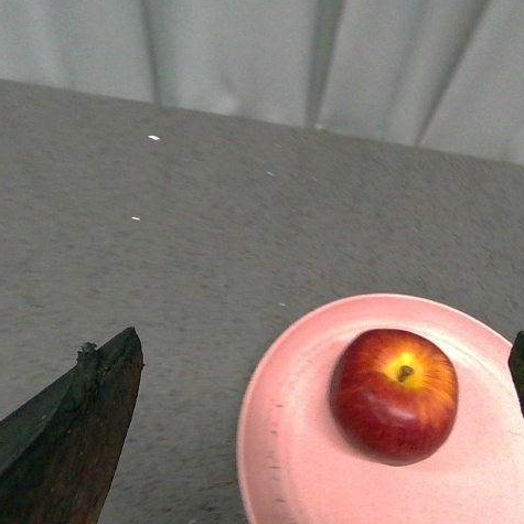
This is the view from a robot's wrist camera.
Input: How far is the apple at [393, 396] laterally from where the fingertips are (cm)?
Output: I'd say 5.3 cm to the right.
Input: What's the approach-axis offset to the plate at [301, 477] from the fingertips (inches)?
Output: 3.7 in forward.
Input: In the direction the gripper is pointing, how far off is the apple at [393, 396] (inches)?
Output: 3.8 in from the fingertips.
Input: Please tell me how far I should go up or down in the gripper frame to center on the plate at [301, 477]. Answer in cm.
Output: It's 18.6 cm down in the gripper's frame.
